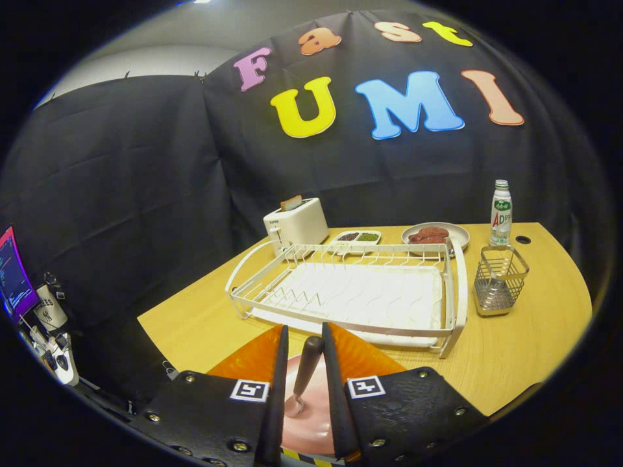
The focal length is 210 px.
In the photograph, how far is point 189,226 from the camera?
0.948m

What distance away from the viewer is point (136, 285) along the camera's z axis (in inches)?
28.94

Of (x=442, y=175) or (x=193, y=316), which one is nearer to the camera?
(x=193, y=316)

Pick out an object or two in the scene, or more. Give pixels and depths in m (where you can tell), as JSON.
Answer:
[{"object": "spoon", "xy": [307, 366]}, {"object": "small two-part dish", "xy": [359, 237], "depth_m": 0.679}, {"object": "cup", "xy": [50, 314]}, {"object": "wooden table", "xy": [531, 350]}, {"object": "pink plate", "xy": [310, 421]}, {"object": "lit screen", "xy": [12, 272]}]

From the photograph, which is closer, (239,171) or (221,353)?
(221,353)

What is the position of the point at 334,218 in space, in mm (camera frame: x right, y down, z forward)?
(96, -70, 877)

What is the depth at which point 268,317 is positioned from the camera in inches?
14.08

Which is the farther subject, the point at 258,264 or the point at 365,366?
the point at 258,264

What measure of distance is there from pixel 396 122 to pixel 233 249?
1.059 meters

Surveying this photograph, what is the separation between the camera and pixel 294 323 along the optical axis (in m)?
0.329

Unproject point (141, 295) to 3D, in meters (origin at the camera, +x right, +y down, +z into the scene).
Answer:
(-0.825, 0.337, 0.750)

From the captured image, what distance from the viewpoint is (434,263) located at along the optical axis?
0.423 metres

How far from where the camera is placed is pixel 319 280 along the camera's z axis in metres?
0.471

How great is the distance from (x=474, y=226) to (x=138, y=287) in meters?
1.404

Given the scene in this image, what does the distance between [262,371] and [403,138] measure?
786 mm

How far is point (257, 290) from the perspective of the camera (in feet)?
1.597

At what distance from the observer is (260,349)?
0.099 metres

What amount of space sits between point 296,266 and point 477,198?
65.0cm
